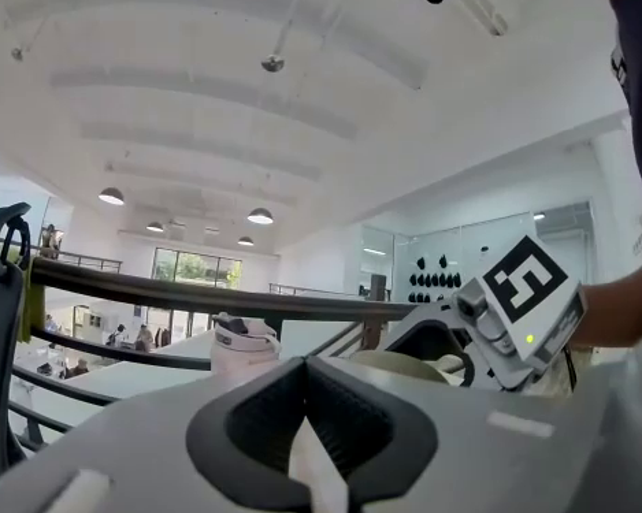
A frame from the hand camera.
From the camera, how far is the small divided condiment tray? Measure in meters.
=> no small divided condiment tray in view
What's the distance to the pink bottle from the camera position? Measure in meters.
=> 0.23
